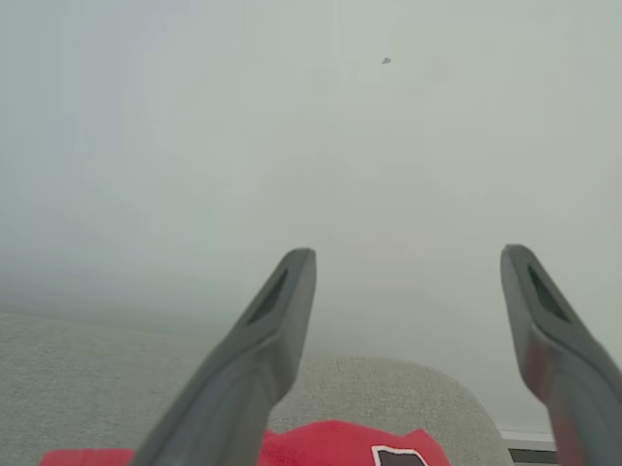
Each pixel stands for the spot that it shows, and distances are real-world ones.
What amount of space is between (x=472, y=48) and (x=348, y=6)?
0.363ft

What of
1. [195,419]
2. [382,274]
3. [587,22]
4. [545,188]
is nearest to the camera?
[195,419]

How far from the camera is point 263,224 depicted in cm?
48.1

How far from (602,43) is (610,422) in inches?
16.85

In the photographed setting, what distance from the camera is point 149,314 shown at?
21.42 inches

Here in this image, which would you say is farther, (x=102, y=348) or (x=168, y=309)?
(x=168, y=309)

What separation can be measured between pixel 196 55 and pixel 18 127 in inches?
6.22

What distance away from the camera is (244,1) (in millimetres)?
370

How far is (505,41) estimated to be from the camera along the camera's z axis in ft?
1.228

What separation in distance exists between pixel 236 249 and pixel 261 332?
41.6 centimetres

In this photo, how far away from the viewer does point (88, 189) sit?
0.463 m

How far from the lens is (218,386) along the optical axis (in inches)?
3.05

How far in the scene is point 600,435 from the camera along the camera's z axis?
6.0 cm

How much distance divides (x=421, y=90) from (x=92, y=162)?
29.0cm

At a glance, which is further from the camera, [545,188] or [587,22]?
[545,188]

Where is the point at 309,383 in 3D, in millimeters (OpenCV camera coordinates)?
(0, 115, 373)

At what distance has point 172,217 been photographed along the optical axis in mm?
478

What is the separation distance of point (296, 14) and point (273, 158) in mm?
127

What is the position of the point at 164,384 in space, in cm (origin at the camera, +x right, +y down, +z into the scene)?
(-9.4, 10.0, 34.4)

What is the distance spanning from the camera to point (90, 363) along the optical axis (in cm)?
34.9

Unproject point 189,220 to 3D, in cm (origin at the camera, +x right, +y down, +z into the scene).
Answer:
(-11.1, -1.2, 48.0)

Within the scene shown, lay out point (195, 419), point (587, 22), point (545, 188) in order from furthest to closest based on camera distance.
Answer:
point (545, 188) → point (587, 22) → point (195, 419)

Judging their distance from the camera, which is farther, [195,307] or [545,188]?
[195,307]
